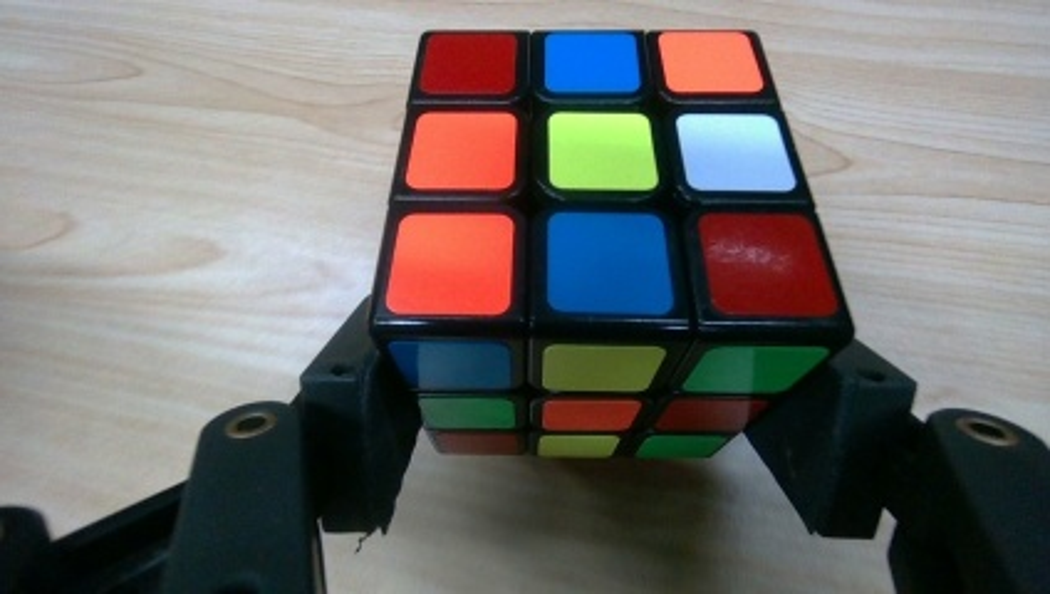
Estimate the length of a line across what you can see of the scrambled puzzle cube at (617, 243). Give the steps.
True size: about 5.1 cm
Edges: (382, 243), (825, 243)
Size in the image = 825 - 382 = 443 px
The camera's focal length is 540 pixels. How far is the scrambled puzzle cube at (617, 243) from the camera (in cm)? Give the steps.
Distance from the camera = focal length * true size / size in the image = 540 * 5.1 / 443 = 6.2 cm
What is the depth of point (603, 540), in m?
0.107
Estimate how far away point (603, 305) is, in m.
0.058
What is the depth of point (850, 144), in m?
0.147
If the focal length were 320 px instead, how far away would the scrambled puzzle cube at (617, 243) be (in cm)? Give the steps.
Distance from the camera = focal length * true size / size in the image = 320 * 5.1 / 443 = 3.7 cm
